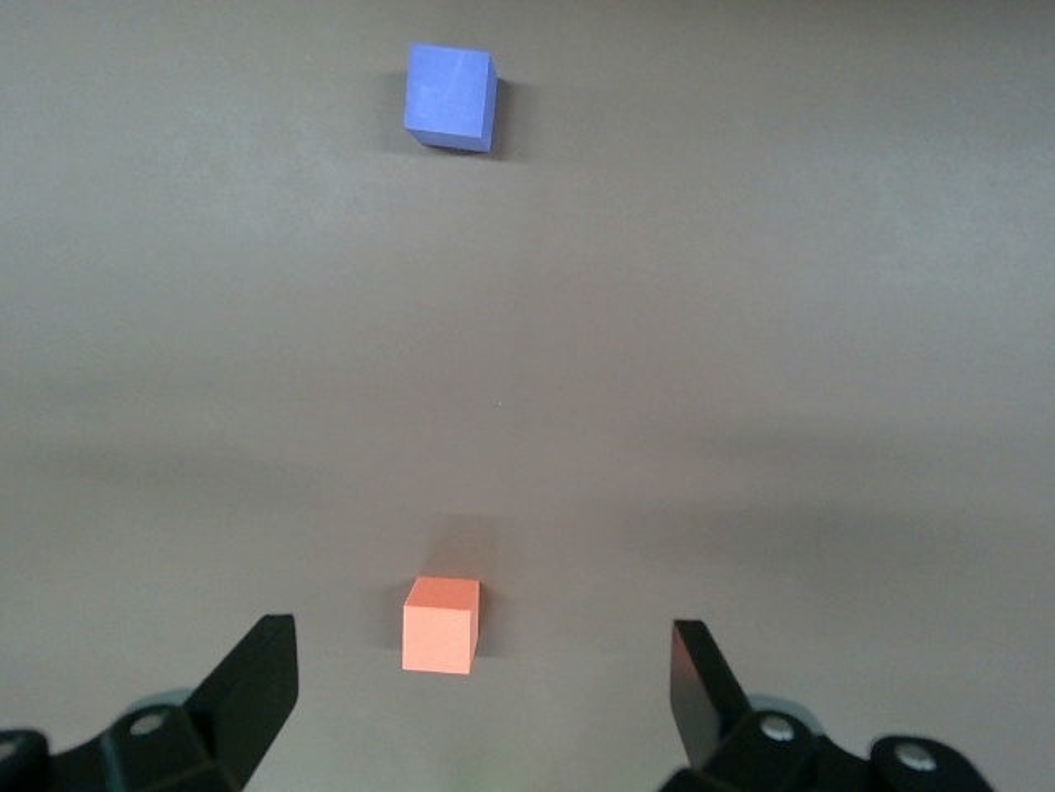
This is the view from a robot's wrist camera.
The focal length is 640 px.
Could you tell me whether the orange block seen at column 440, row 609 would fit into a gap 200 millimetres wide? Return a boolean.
true

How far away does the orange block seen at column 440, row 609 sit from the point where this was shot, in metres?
0.563 metres

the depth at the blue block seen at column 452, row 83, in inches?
18.6 inches

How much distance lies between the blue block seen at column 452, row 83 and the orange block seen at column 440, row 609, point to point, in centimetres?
43.1 centimetres

